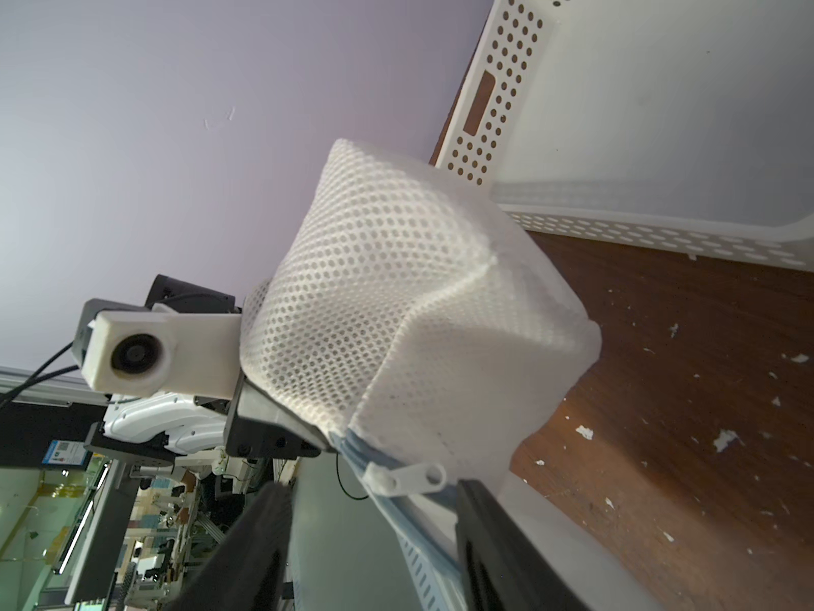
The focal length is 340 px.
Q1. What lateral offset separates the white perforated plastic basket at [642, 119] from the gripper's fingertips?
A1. 23.8 centimeters to the right

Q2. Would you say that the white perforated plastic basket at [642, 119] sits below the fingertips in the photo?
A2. no

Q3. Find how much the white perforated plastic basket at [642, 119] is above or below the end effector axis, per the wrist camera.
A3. 9.3 centimeters up

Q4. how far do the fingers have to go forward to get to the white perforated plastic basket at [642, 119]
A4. 26.4 centimeters

